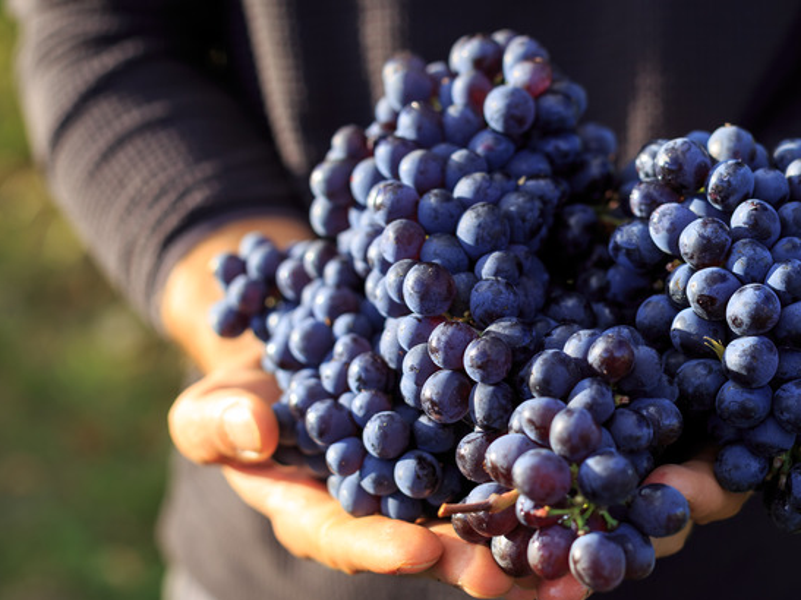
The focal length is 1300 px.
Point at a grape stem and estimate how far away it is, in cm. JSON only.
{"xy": [481, 505], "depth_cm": 41.1}
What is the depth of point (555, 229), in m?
0.479
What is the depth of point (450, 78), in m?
0.501
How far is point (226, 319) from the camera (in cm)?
51.3
